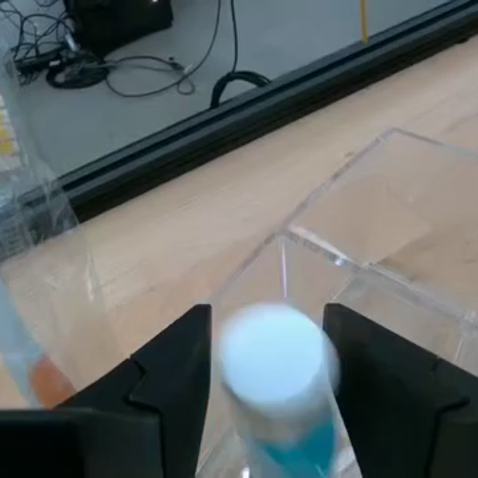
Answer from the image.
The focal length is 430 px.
gripper tip distance to the white cap:
0.028 m
